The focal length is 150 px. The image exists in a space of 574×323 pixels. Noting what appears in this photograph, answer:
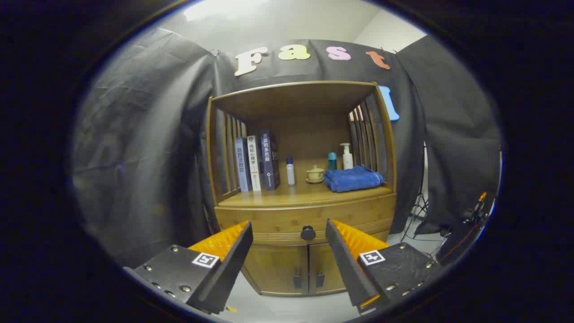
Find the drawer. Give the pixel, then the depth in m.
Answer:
(268, 222), 0.361 m

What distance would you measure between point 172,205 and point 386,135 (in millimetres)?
895

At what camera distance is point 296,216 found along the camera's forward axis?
0.356 metres

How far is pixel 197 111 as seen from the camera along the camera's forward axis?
0.705m

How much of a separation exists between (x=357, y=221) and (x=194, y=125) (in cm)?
93.5

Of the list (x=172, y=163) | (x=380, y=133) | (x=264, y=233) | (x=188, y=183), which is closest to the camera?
(x=264, y=233)

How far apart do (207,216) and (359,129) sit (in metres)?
1.010

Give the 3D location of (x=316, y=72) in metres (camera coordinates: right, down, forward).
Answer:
(0.172, -0.707, 0.743)

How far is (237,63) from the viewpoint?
2.604 ft

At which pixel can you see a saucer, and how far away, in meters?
[315,174], 0.607 meters

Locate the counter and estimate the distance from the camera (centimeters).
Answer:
(278, 197), 45.6 centimeters

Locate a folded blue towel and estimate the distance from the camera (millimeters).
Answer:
(354,179), 419 millimeters

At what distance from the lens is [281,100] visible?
1.514ft

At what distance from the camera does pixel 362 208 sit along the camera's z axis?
34.5 cm

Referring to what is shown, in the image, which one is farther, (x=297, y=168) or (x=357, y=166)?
(x=297, y=168)

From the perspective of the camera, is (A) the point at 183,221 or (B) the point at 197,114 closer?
(A) the point at 183,221

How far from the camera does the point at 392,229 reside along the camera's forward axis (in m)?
0.771

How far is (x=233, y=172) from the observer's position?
541 mm

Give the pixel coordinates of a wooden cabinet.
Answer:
(301, 268)

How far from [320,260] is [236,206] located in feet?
1.066

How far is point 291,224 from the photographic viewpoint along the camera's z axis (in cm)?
35.7

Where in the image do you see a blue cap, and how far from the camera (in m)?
[290,160], 0.634 m

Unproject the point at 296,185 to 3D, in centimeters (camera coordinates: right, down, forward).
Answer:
(2.9, 8.7, 61.6)
